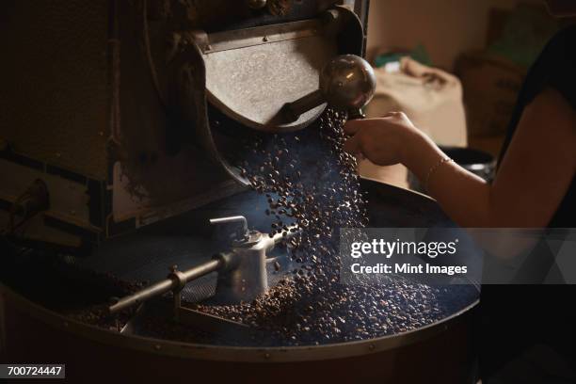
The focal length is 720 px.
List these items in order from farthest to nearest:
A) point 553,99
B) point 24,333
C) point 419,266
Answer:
1. point 419,266
2. point 24,333
3. point 553,99

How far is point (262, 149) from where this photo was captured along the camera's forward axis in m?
1.16

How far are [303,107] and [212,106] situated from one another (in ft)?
0.45

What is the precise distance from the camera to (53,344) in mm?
1023

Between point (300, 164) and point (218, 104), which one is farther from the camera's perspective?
point (300, 164)

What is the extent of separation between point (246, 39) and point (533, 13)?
150 inches

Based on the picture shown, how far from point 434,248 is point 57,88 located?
32.4 inches

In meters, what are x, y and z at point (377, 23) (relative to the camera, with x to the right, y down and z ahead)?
(0.44, -0.82, 3.51)

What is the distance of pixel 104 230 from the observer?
39.9 inches

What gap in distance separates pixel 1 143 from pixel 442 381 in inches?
30.3

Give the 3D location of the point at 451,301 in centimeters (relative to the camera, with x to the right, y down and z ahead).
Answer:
(29, 20, 129)

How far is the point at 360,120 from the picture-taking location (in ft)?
3.71

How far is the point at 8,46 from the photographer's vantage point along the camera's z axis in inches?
42.1

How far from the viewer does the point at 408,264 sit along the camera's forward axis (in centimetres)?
148

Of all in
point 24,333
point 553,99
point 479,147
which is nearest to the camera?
point 553,99

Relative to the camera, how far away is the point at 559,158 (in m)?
0.90

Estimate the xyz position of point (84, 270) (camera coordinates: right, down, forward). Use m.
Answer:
(-0.37, 0.14, 1.30)

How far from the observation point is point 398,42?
372 cm

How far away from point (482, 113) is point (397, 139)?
320cm

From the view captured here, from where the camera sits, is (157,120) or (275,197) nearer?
(157,120)

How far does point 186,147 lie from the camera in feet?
3.62

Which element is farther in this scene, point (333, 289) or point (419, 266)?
point (419, 266)

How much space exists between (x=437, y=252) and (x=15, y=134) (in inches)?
33.2
